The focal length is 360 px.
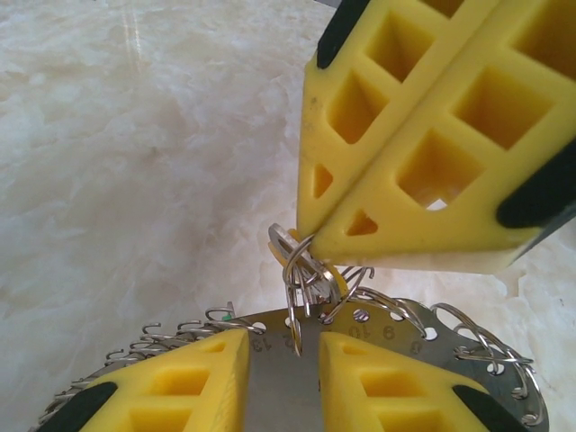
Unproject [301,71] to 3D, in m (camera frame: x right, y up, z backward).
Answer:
(0.021, 0.161, -0.385)

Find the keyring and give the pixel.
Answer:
[315, 273]

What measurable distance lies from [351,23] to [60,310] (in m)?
0.20

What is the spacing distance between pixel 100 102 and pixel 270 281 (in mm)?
213

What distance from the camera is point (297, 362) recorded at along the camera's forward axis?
0.343ft

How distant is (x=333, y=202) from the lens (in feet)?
0.22

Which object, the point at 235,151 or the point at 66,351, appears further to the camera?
the point at 235,151

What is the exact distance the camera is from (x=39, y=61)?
1.028 feet

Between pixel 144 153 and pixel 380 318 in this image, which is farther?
pixel 144 153

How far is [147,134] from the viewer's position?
284 mm

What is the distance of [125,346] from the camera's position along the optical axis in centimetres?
18.7

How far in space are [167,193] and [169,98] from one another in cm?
11.2

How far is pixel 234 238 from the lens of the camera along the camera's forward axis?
24.1cm

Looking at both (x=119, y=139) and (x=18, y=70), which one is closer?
(x=119, y=139)

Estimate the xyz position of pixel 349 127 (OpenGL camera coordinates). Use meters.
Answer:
(0.014, 0.019, -0.073)

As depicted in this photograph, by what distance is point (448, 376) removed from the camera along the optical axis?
6.7 centimetres

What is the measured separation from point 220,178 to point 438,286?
177 millimetres

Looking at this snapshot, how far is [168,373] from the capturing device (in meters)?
0.07
